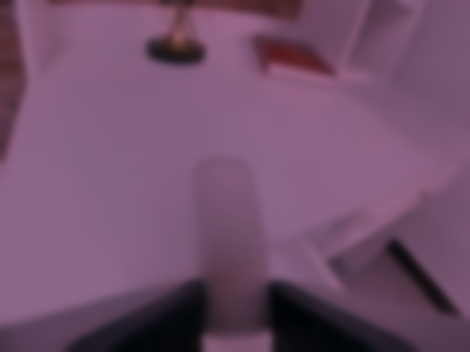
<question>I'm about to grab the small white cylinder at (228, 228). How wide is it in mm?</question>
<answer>33 millimetres</answer>
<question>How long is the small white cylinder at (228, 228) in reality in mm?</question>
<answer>84 millimetres</answer>
